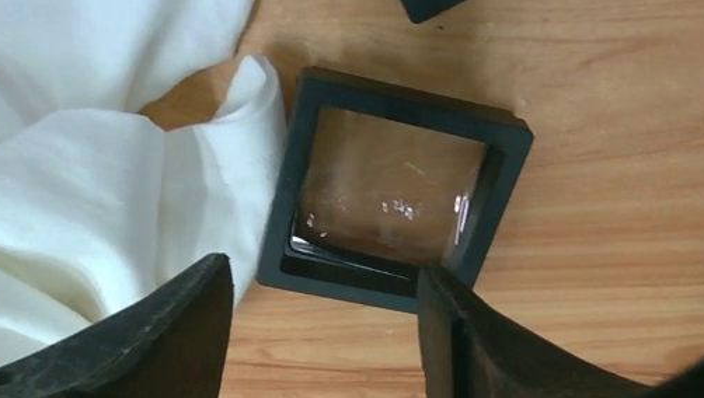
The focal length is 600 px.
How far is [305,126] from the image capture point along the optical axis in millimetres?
174

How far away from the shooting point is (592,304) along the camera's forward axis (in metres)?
0.212

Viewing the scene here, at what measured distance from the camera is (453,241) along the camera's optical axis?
209 mm

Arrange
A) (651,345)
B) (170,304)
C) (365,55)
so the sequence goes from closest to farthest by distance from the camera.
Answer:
(170,304)
(365,55)
(651,345)

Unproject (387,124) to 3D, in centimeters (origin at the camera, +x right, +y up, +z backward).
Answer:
(1.2, 2.5, -19.8)

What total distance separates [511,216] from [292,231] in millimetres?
75

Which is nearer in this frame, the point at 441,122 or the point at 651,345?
the point at 441,122

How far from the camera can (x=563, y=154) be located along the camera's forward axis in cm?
19.4

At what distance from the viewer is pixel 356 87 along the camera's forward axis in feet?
0.557

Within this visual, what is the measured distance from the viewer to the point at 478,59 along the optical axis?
18.7 cm

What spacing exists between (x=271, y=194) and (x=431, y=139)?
5.5 cm

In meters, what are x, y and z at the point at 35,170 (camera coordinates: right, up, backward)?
(-0.089, 0.008, -0.167)

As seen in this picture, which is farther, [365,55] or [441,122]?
[365,55]

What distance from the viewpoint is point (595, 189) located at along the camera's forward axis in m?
0.196

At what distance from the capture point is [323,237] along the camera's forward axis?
0.705 feet

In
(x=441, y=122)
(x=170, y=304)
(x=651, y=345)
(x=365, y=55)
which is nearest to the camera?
(x=170, y=304)

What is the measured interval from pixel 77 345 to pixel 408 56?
0.134 m

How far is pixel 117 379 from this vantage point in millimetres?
76

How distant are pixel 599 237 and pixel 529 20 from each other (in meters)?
0.076

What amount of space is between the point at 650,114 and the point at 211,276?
0.141 m

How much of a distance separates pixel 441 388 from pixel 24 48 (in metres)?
0.189

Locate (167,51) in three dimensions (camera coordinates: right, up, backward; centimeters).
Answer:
(-6.2, 4.9, -20.0)

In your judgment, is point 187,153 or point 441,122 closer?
point 441,122
